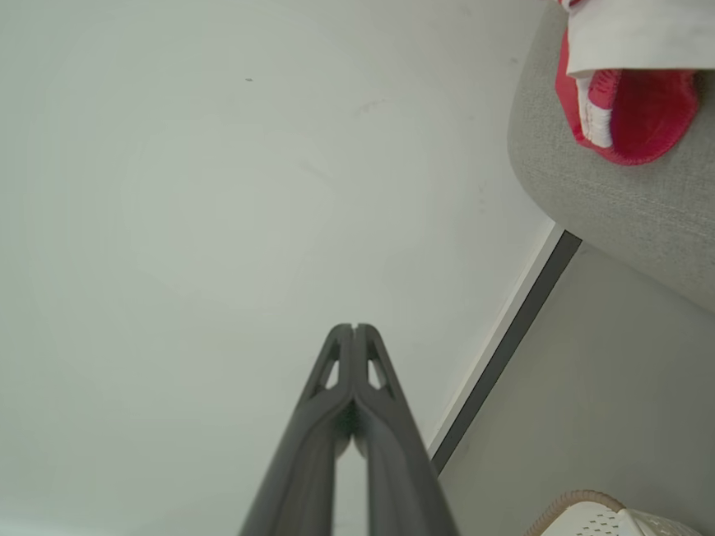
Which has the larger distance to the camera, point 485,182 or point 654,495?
point 485,182
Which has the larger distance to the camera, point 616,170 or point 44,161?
point 44,161
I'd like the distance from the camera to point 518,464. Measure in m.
roughly 0.692 metres
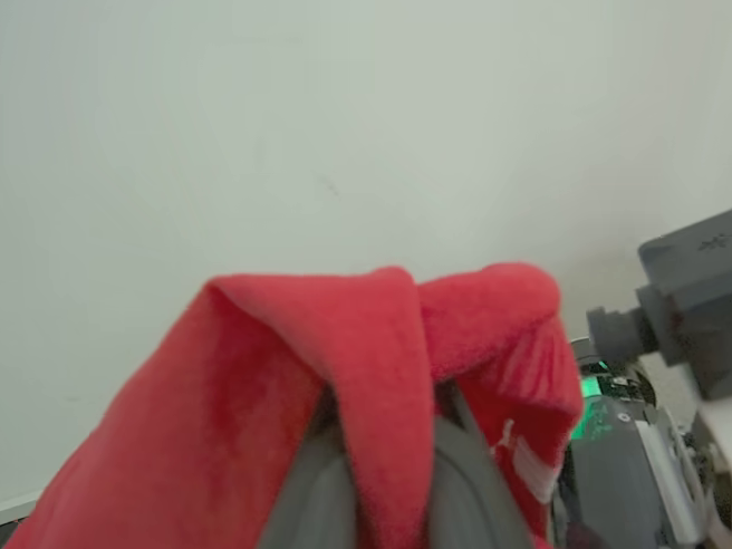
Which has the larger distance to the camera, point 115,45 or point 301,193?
point 301,193
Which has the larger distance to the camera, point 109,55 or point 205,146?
point 205,146
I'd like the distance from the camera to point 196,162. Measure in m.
roughly 0.653 metres
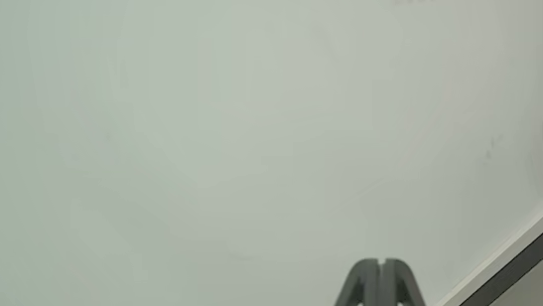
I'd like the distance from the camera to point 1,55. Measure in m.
roughly 0.680 metres
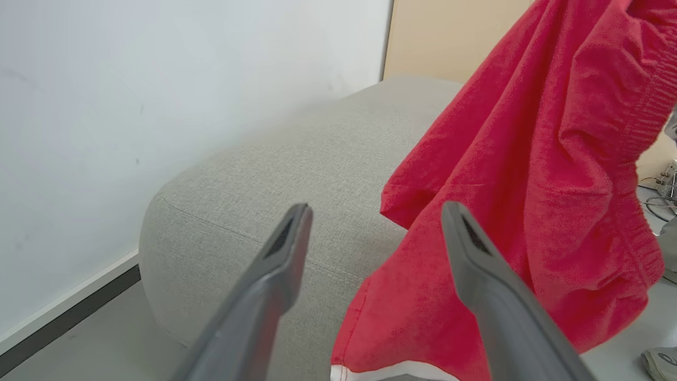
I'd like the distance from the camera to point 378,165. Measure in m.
roughly 0.479 metres
